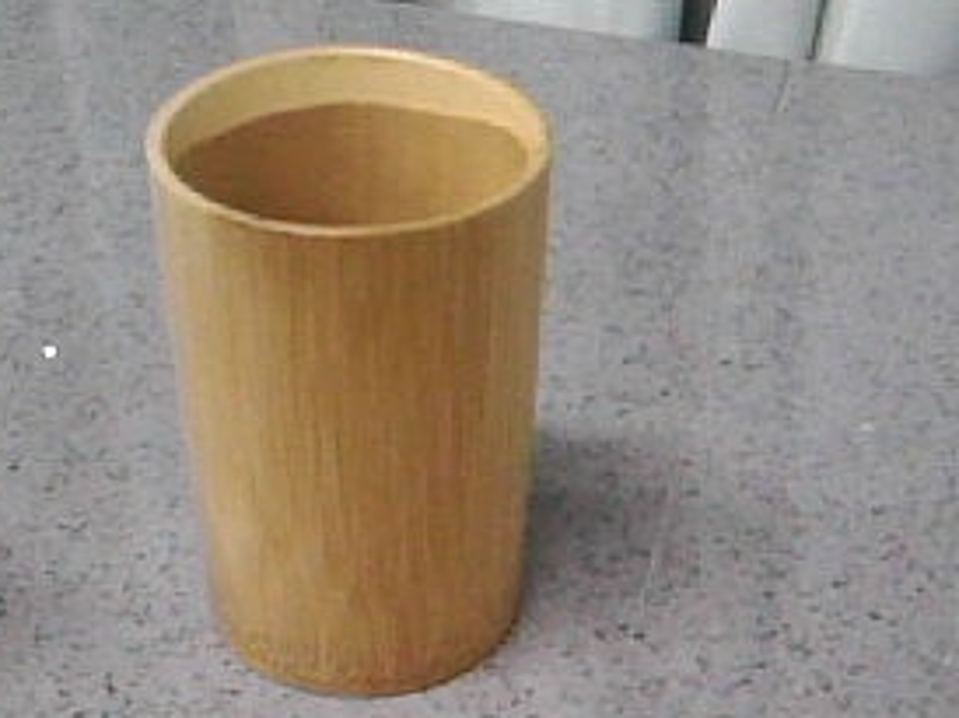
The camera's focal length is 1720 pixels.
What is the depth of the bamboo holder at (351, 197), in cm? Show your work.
Actual size ≈ 14.5 cm
Edge pixels: (348, 50), (348, 691)
Apparent size = 691 - 50 = 641 px
Depth = focal length · actual size / apparent size = 1720 · 14.5 / 641 = 38.9 cm
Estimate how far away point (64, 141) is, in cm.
60.5
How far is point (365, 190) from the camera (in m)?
0.393
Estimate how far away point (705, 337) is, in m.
0.532
